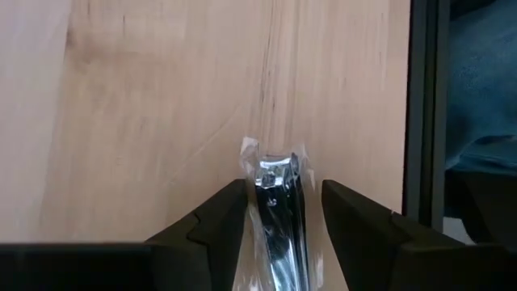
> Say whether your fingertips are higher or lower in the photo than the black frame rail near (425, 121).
lower
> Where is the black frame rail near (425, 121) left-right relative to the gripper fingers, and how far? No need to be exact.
0.06m to the right
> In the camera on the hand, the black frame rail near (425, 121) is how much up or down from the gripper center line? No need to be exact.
0.03m up
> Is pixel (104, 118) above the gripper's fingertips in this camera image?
yes
